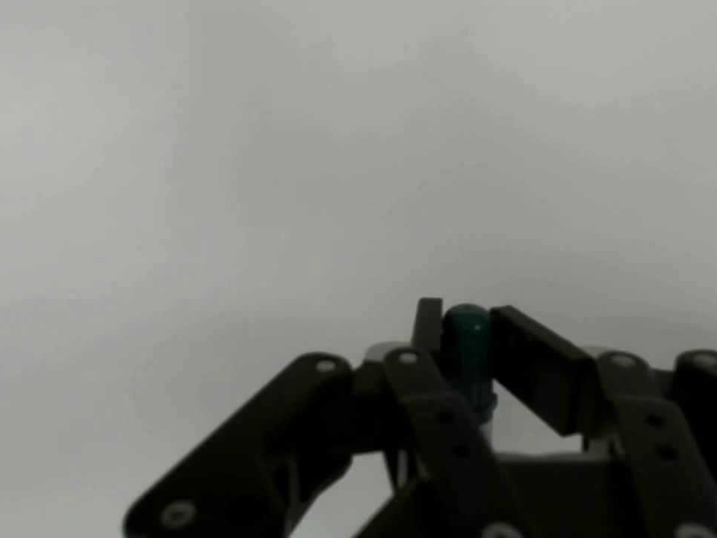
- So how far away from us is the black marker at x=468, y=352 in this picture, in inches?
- Approximately 6.1 inches.
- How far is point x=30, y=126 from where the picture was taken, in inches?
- Approximately 12.2 inches.
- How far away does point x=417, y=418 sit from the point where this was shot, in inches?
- Approximately 3.8 inches.
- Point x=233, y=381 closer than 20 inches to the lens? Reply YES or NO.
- YES.
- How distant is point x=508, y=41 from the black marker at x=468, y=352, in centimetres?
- Approximately 17.1 centimetres.
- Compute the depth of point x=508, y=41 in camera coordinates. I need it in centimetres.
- Approximately 25.8 centimetres.
